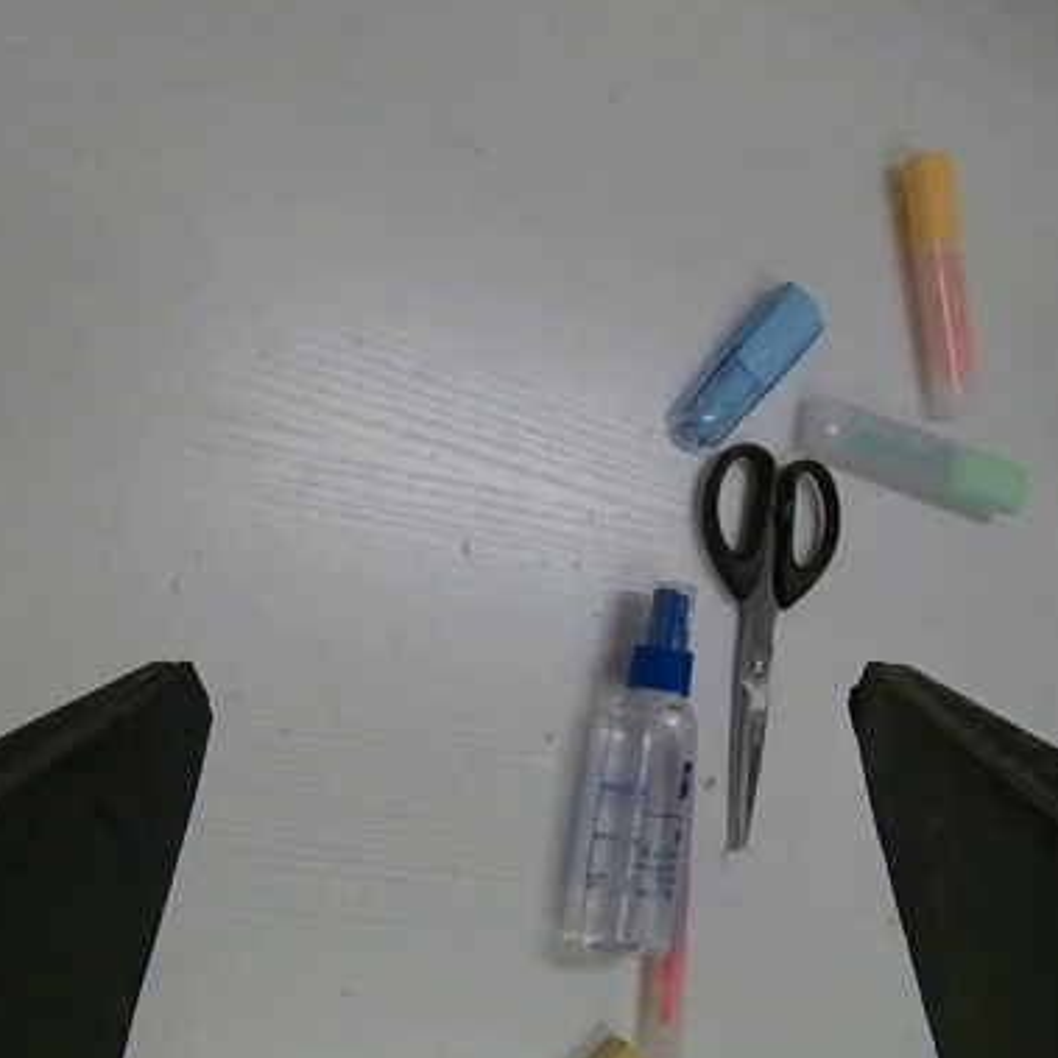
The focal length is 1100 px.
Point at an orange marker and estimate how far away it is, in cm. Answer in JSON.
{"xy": [933, 207], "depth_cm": 48.1}
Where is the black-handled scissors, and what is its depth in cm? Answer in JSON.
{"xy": [760, 570], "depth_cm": 43.1}
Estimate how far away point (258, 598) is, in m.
0.348
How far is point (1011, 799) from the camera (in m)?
0.099
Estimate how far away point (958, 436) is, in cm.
49.9
